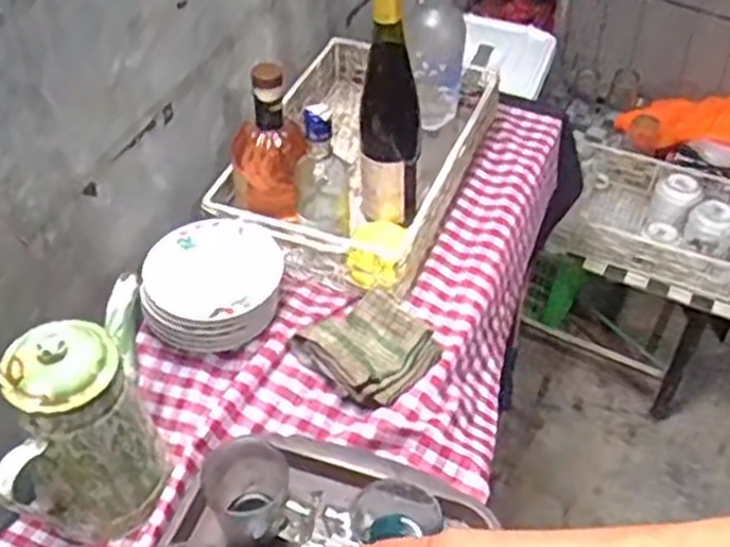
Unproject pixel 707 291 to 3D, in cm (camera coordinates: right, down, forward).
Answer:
(61.3, 3.3, 146.9)

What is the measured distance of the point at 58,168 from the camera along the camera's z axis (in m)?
0.734

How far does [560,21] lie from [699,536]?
1.666 metres

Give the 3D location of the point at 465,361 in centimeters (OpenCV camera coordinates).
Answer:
(11.2, 9.9, 90.8)

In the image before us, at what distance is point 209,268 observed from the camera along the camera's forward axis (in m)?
0.881

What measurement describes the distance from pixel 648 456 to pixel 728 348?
379mm

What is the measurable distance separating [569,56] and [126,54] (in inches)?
53.40

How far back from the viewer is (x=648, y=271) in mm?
1496

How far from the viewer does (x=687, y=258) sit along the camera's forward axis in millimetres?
1440

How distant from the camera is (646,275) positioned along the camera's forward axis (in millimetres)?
1505

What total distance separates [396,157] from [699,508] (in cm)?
111.1

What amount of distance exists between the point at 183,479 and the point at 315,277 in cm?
29.0

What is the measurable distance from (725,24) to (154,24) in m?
1.308

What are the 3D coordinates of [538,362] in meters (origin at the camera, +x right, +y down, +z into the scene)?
(0.399, 0.206, 1.872)

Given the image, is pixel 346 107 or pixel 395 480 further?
pixel 346 107

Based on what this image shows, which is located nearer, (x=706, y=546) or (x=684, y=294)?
(x=706, y=546)

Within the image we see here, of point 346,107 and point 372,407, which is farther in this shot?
point 346,107

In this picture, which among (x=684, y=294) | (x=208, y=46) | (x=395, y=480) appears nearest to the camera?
(x=395, y=480)

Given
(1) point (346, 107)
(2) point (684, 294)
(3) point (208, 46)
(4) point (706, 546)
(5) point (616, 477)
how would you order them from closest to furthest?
(4) point (706, 546) < (3) point (208, 46) < (1) point (346, 107) < (2) point (684, 294) < (5) point (616, 477)

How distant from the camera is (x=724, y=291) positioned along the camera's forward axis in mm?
1458

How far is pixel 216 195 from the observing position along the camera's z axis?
97.6cm

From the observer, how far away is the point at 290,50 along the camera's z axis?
1131 mm

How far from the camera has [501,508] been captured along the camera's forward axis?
1543mm
